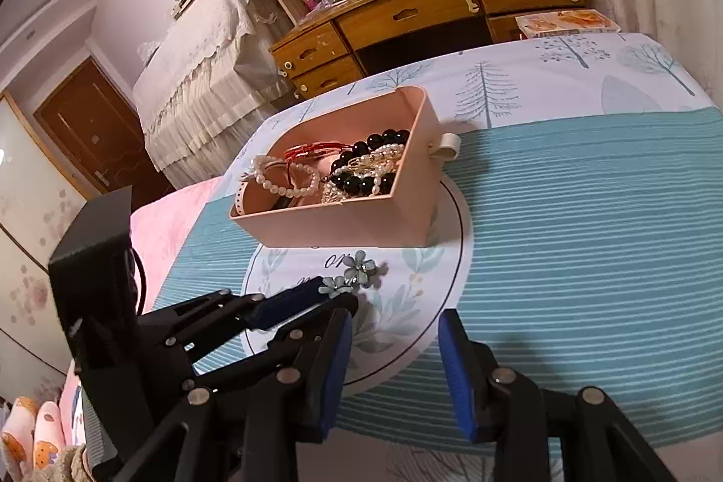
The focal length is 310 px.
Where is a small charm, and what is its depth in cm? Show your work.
Pixel: (361, 268)
Opposite edges: (343, 276), (376, 264)
Size in the image = √((376 - 343)² + (276 - 264)²) = 35 px
Actual size ≈ 2.4 cm
Distance = focal length × actual size / size in the image = 310 × 2.4 / 35 = 21.3 cm
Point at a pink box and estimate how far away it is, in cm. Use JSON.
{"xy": [394, 219], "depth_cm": 17.7}
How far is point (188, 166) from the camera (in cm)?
169.4
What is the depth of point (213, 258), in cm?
31.5
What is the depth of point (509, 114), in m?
0.24
